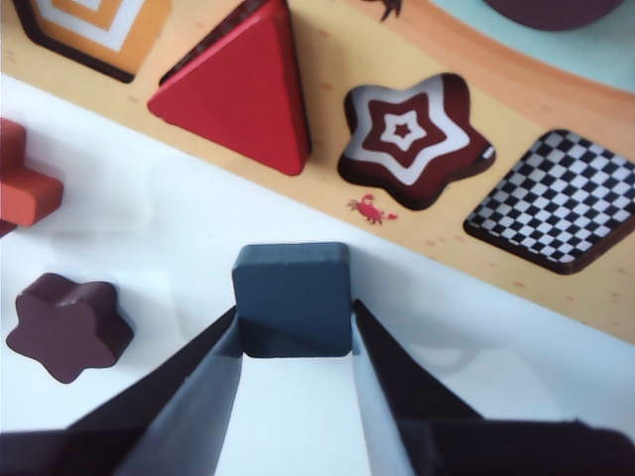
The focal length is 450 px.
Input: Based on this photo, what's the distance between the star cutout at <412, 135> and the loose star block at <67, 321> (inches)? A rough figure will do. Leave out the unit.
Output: 4
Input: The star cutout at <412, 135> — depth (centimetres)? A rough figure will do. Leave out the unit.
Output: 10
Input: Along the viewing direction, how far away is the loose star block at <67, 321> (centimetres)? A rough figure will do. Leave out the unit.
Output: 13
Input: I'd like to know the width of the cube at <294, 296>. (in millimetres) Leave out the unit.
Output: 31
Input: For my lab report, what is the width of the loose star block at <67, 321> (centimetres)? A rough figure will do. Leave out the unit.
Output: 3
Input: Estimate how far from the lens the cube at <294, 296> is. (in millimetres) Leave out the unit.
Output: 119
